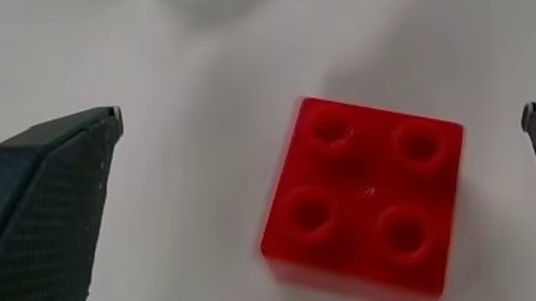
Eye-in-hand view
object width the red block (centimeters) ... 3.0
